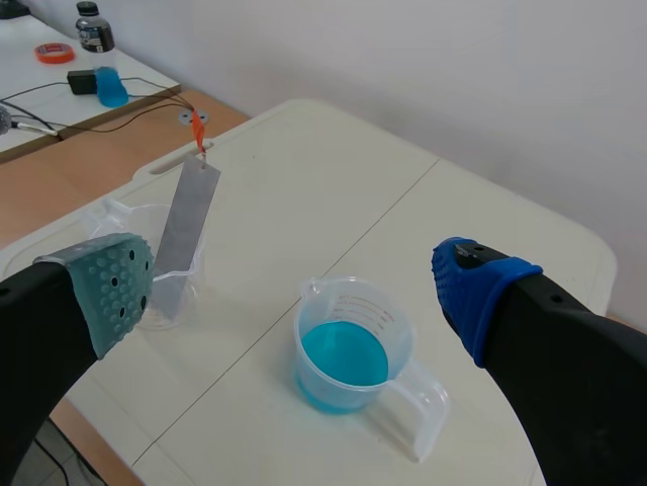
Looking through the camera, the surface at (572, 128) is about 60.3 cm away.
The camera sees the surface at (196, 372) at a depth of 34.0 cm.
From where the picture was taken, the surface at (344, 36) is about 73.8 cm away.
